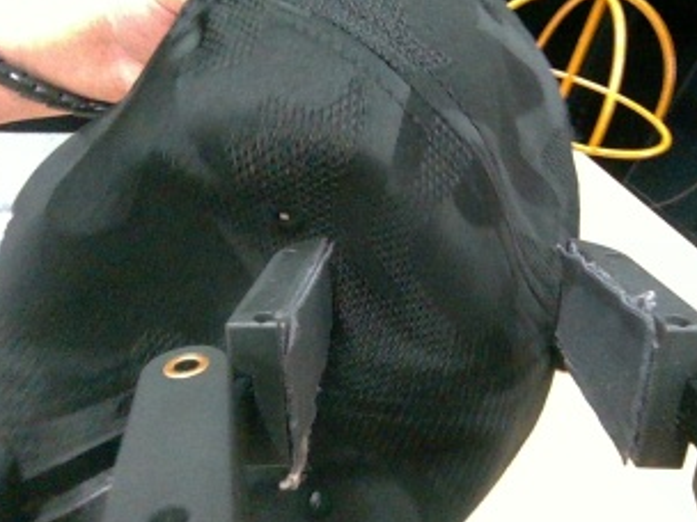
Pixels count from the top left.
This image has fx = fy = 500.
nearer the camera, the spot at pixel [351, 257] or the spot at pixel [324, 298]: the spot at pixel [324, 298]
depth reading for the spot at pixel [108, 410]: 0.121 meters
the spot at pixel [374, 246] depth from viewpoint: 0.113 meters
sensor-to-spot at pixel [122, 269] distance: 0.127 meters
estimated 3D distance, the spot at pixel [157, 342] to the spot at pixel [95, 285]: 0.021 meters
